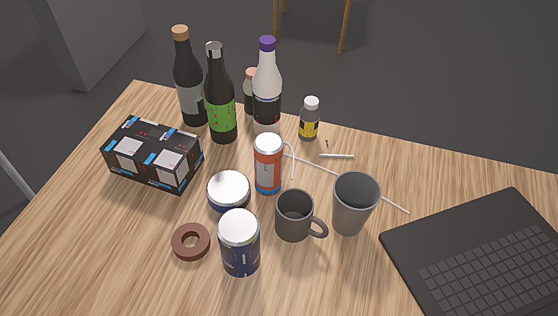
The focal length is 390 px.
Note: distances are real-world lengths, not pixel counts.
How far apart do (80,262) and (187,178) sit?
0.769 ft

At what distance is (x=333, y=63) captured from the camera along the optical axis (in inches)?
85.40

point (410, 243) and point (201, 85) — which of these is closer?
point (410, 243)

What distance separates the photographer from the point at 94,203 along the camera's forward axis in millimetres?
748

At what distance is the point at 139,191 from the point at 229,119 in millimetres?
230

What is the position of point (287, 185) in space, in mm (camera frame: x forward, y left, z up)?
(788, -18, -56)

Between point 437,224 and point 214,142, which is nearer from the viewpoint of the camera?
point 437,224

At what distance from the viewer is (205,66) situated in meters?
2.122

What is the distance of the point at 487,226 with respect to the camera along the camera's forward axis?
0.727 m

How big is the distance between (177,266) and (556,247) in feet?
2.210

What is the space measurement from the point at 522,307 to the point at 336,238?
1.029 ft

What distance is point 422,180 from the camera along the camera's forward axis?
80.7 centimetres

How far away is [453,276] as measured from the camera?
26.01 inches

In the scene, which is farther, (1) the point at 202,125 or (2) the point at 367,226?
(1) the point at 202,125

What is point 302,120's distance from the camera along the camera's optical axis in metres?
0.824

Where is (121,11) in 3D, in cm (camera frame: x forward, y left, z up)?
(205.4, 82.8, 76.9)

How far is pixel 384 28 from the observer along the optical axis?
240.9 cm
